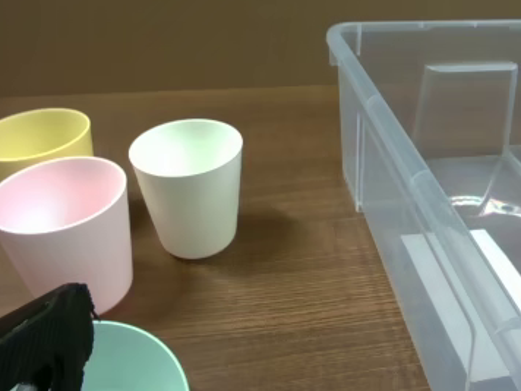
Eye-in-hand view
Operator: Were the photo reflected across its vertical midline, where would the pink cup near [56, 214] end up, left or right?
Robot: Right.
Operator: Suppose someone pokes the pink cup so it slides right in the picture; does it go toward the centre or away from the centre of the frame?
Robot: Toward the centre.
